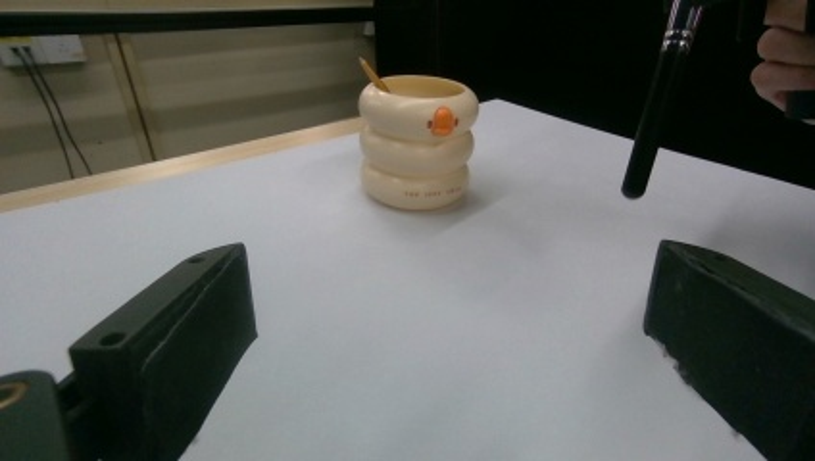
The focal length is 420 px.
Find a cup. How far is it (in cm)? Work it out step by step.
Location: (418, 143)
Edges: (360, 142), (473, 142)
Span in the image = 473 - 360 = 113 px
Actual span ~ 9.8 cm
Depth = focal length * actual span / span in the image = 420 * 9.8 / 113 = 36.4 cm
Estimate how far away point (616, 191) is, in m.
0.425
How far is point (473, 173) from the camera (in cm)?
44.7
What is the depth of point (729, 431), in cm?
20.5
